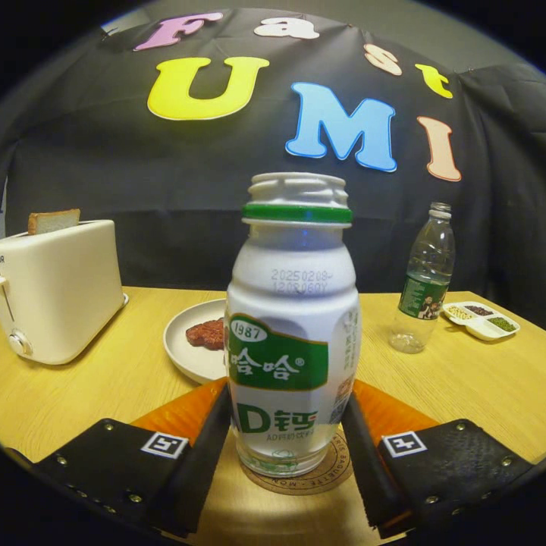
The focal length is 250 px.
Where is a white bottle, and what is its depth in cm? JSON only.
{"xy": [292, 326], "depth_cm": 7.6}
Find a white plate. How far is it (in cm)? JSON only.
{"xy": [184, 341], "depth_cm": 28.2}
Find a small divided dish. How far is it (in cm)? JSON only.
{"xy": [482, 318], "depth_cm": 37.4}
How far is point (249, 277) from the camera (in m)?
0.080
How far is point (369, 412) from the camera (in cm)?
9.7
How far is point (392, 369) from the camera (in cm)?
26.6
